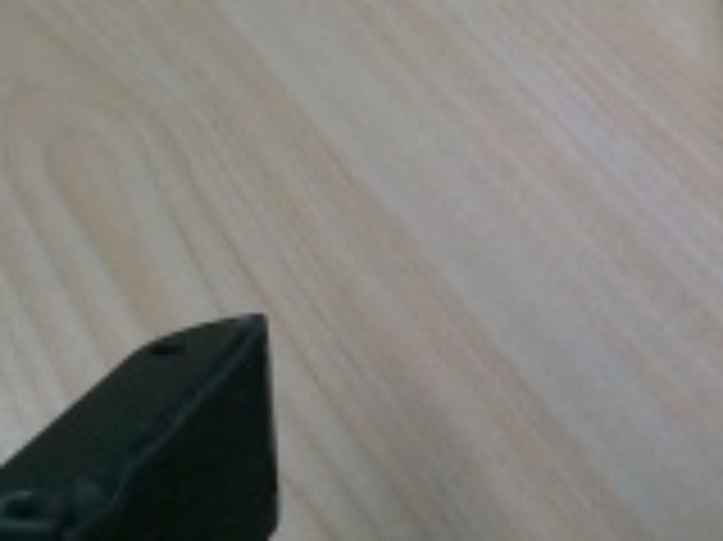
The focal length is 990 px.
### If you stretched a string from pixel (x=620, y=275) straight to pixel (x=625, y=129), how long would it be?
Around 1.1 in.

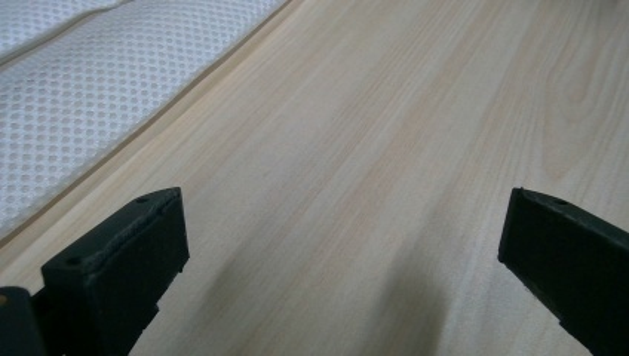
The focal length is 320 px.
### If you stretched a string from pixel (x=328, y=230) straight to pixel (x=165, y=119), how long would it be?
Around 3.4 in.

